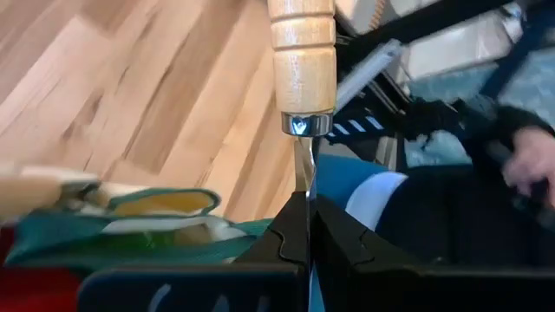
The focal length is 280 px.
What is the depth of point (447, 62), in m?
2.54
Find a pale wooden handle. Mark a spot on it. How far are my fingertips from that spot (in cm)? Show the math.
Where the fingertips would meet: pixel (305, 207), depth ≈ 11.0 cm
Pale wooden handle: pixel (303, 24), depth ≈ 7.5 cm
Ahead = object depth - fingertip depth = 7.5 - 11.0 = -3.5 cm
Right of the fingertips ≈ -0.4 cm
Down from the fingertips ≈ -5.5 cm
Straight-line distance = √(ahead² + right² + down²) = √((-3.5)² + (-0.4)² + (-5.5)²) = 6.5 cm
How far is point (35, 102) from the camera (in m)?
0.23
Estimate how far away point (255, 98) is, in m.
0.38
